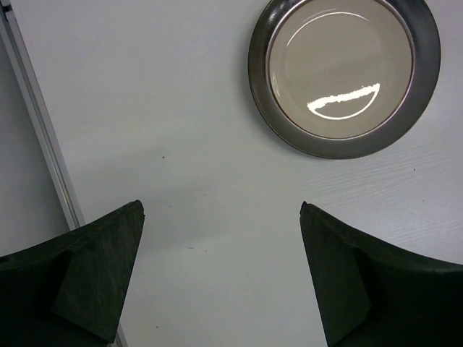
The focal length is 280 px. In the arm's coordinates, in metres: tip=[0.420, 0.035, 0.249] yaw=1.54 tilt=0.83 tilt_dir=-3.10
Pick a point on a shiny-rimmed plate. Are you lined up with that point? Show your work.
Shiny-rimmed plate: at (344, 71)
Spot straight below the gripper: (242, 180)
Offset right in the image ≈ 0.131 m
Offset up in the image ≈ 0.138 m
Image right, in the arm's axes = (cos(yaw), sin(yaw)) = (cos(1.54), sin(1.54)) = (0.031, 1.000)
Image up, in the arm's axes = (-sin(yaw), cos(yaw)) = (-1.000, 0.031)
Move = offset right × image right + offset up × image up = 0.131 × (0.031, 1.000) + 0.138 × (-1.000, 0.031) = (-0.134, 0.135) m
Target = tip + move = (0.420, 0.035) + (-0.134, 0.135) = (0.286, 0.170) m
Distance to move = √((-0.134)² + 0.135²) = 0.190 m
Lined up (within 0.02 m)? 0.190 ≥ 0.02, so no
